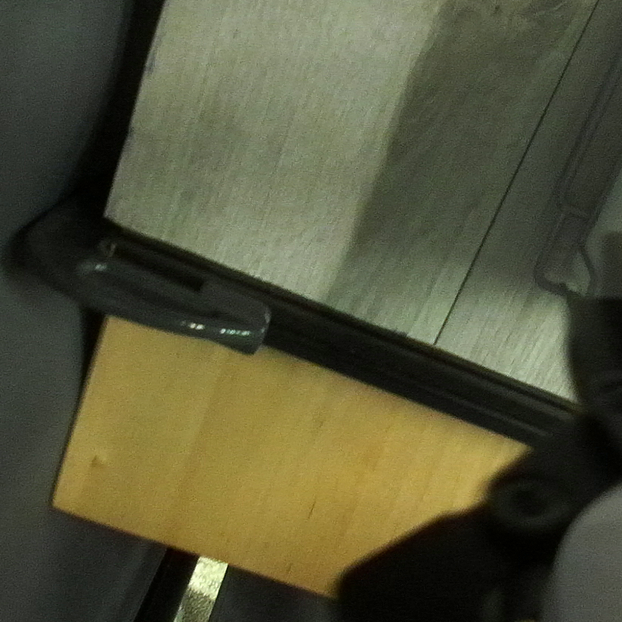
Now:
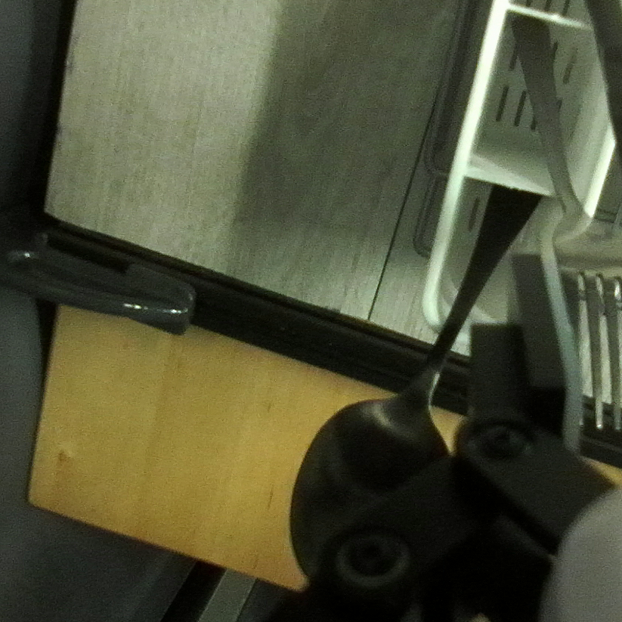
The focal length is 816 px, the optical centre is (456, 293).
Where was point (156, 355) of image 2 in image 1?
[209, 367]
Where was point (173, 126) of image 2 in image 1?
[257, 140]
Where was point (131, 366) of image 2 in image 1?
[181, 376]
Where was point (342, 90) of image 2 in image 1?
[442, 120]
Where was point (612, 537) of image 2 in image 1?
on the gripper
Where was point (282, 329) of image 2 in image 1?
[351, 353]
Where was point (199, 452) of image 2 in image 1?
[244, 464]
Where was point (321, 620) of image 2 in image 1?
on the gripper
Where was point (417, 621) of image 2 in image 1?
on the gripper
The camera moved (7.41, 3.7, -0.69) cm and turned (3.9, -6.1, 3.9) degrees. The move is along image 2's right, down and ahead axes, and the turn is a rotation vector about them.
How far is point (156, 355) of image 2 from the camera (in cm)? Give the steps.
Match in image 1: (209, 367)
Lens distortion: small
With the camera's turn undone = (209, 367) rotated by (-3.9, 6.1, -3.9) degrees = (307, 434)
Parallax in x = 307 - 156 = 151 px
Pixels from centre = 307 - 456 = -149 px
Depth = (focal length · move right - pixels from centre · move ahead) / parallax = (816 · 7.41 - (-149) · (-0.69)) / 151 = (6046.56 - 102.81) / 151 = 5943.75 / 151 = 39.4 cm
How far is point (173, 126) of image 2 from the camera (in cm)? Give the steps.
Match in image 1: (257, 140)
Lens distortion: small
With the camera's turn undone = (257, 140) rotated by (-3.9, 6.1, -3.9) degrees = (341, 210)
Parallax in x = 341 - 173 = 168 px
Pixels from centre = 341 - 456 = -115 px
Depth = (focal length · move right - pixels from centre · move ahead) / parallax = (816 · 7.41 - (-115) · (-0.69)) / 168 = (6046.56 - 79.35) / 168 = 5967.21 / 168 = 35.5 cm
